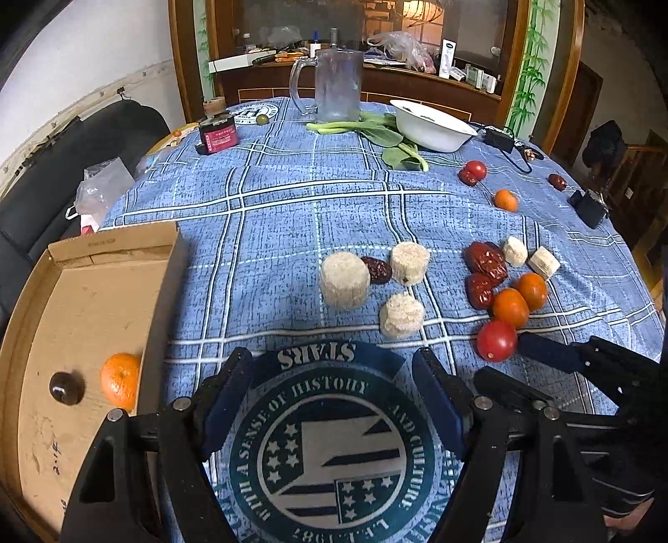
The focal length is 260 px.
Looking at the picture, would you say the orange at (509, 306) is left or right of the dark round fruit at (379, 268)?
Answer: right
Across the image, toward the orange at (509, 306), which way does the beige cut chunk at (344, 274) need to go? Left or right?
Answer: right
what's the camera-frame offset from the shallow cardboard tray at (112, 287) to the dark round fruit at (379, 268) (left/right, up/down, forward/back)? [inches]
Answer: right by 9.2 / up by 0.6 / forward by 0.5
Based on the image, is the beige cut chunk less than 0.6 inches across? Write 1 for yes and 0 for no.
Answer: 0
